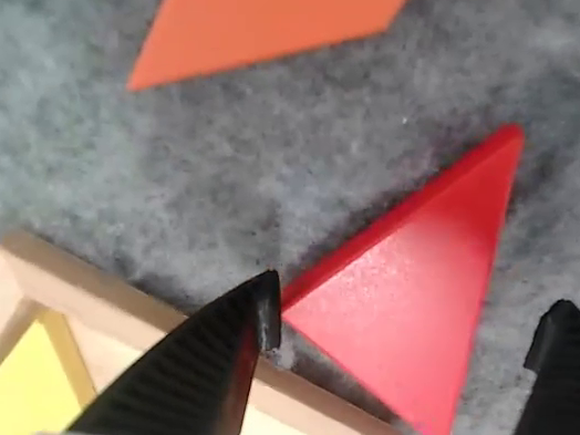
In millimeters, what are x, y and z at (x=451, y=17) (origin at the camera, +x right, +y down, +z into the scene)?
(31, -39, 97)

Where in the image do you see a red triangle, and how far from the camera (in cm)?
(420, 291), 12.0 cm

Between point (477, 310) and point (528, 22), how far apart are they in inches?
2.60

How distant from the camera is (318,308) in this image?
0.12 m

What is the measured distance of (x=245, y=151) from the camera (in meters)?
0.11

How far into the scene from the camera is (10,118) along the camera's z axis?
0.367 feet

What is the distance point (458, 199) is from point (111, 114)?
78 mm

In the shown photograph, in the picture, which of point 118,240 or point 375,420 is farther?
point 375,420

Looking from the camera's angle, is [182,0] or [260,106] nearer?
[182,0]

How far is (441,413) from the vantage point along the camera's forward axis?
0.464 ft

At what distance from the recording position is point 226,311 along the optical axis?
4.27 inches

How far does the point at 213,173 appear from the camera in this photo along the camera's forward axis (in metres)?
0.12

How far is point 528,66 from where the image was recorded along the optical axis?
101 mm

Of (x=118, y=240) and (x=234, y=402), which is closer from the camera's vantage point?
(x=234, y=402)

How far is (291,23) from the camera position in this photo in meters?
0.09

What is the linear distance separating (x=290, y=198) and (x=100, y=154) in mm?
45

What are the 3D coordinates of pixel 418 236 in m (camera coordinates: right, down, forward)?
(0.029, 0.004, 0.113)

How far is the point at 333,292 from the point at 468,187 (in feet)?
0.13
